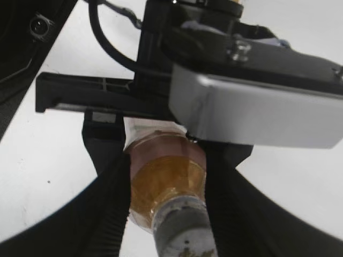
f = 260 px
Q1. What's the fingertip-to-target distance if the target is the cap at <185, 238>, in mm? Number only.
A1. 28

